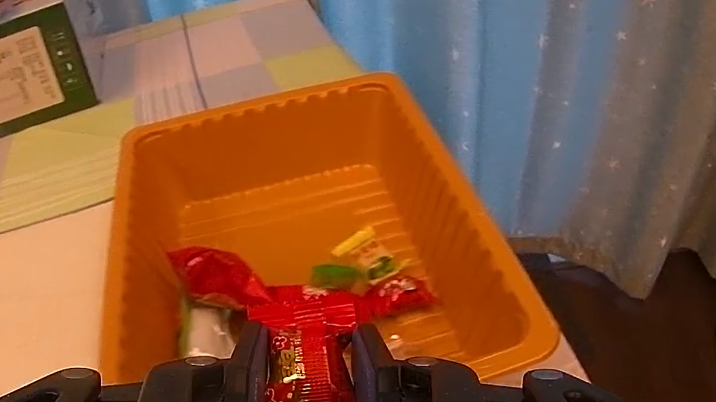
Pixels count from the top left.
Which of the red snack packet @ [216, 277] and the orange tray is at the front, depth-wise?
The red snack packet
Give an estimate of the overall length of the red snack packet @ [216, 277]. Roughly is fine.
58 mm
